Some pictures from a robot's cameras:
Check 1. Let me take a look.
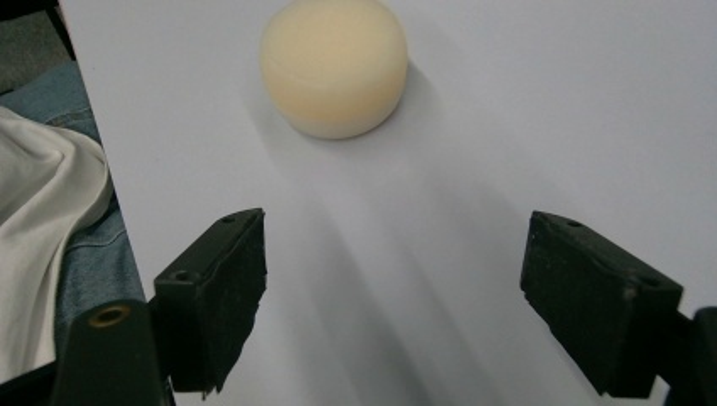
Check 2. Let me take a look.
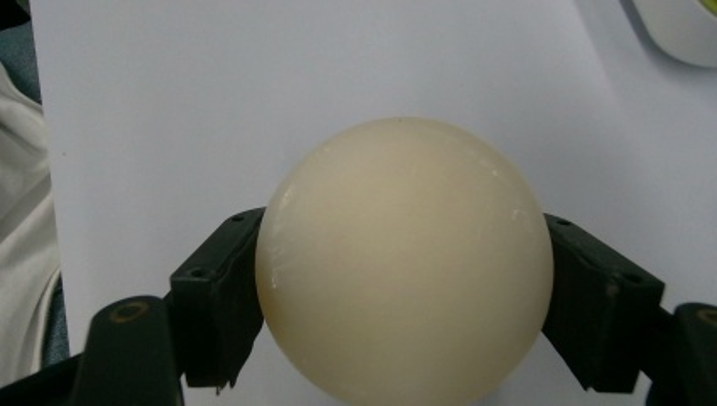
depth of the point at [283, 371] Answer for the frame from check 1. ~13.2 centimetres
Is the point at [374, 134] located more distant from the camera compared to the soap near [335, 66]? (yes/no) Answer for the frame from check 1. yes
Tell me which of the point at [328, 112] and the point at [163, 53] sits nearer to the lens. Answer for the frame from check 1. the point at [328, 112]
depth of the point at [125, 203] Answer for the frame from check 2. ~14.5 centimetres
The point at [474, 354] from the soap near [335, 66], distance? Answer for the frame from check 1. ~11.9 centimetres
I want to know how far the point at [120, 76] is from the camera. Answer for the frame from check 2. ~15.5 centimetres
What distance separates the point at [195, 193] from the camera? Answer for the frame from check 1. ~16.6 centimetres
